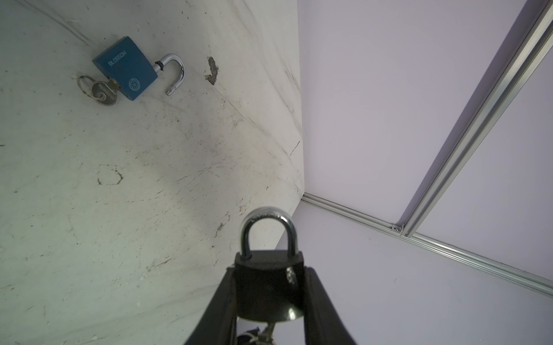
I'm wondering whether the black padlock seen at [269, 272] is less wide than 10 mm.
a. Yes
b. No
b
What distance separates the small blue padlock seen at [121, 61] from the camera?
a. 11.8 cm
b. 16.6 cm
b
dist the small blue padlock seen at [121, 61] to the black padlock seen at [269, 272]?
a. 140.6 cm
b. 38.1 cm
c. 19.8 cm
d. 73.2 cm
c
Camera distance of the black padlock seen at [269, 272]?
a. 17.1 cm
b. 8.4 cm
b
